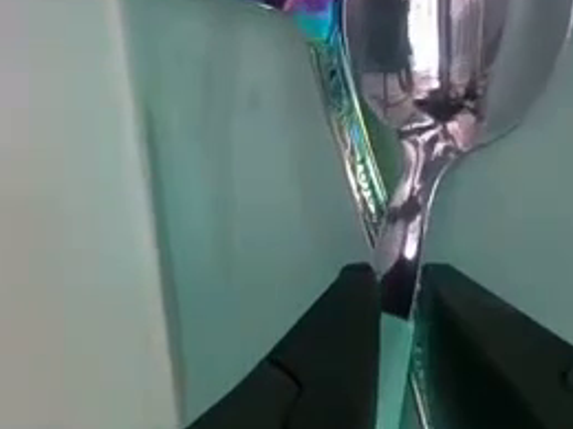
**Question:** I want to know how far point (382, 168) is from the camera. Answer in meters.
**Answer:** 0.118

**Question:** What's the range from the camera to point (294, 196) in meters?
**Answer:** 0.136

**Question:** Which of these two is further from the camera: point (351, 155), point (58, 69)?
**Answer:** point (58, 69)

**Question:** Point (188, 201) is how far from the camera in meters?
**Answer:** 0.143

